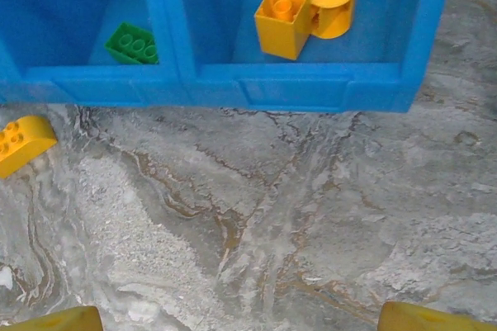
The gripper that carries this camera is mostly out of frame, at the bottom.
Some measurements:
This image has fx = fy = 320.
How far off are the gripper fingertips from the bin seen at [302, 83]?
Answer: ~6.3 inches
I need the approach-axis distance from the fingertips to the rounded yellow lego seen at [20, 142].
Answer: ~8.3 inches
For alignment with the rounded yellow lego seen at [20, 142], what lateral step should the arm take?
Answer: 7.7 inches left
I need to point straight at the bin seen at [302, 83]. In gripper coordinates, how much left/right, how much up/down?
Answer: 1.6 inches right and 2.0 inches up
